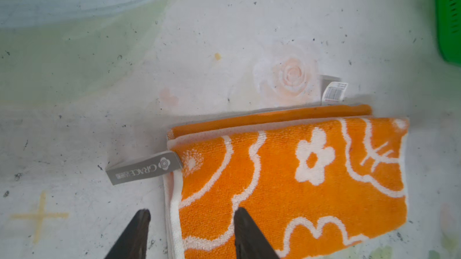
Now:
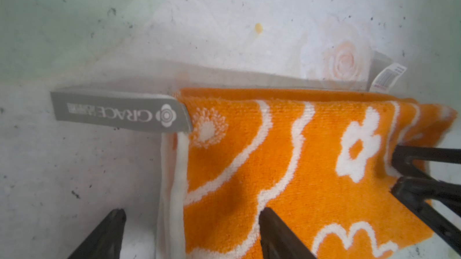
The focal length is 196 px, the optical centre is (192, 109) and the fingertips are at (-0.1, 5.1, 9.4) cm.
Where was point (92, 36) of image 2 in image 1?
[108, 72]
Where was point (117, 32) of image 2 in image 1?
[123, 68]
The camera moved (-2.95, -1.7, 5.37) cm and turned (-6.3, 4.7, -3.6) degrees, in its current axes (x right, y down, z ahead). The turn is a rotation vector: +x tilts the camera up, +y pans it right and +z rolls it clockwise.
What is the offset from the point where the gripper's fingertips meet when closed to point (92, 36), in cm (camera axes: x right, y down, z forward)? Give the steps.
In image 1: (108, 72)
Lens distortion: small
Without the rotation = (108, 72) rotated by (6.3, -4.7, 3.6) degrees = (89, 41)
Parallax in y = 41 − 36 = 5 px, too small to triangulate
Depth by eye ≈ 8.9 cm
Right of the camera ≈ -4.6 cm
Down from the camera ≈ -3.1 cm
From the fingertips = (right, down, depth) − fingertips = (-4.6, -3.1, 8.9) − (-0.1, 5.1, 9.4) = (-4.5, -8.2, -0.5) cm
Would the fingertips close on that exact spot? no
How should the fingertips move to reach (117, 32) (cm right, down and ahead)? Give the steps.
In image 1: (123, 68)
Lens distortion: small
Without the rotation = (123, 68) rotated by (6.3, -4.7, 3.6) degrees = (105, 38)
Parallax in x = 105 − 117 = -12 px
Pixels from centre = 105 − 192 = -87 px
Depth = (focal length × move right − pixels from centre × move ahead) / parallax = (196 × (-2.95) − (-87) × 5.37) / (-12) = (-578.2 − (-467.19)) / (-12) = -111.01 / (-12) = 9.3 cm
Right of the camera ≈ -3.5 cm
Down from the camera ≈ -3.4 cm
From the fingertips = (right, down, depth) − fingertips = (-3.5, -3.4, 9.3) − (-0.1, 5.1, 9.4) = (-3.4, -8.5, -0.1) cm
Would the fingertips close on that exact spot? no
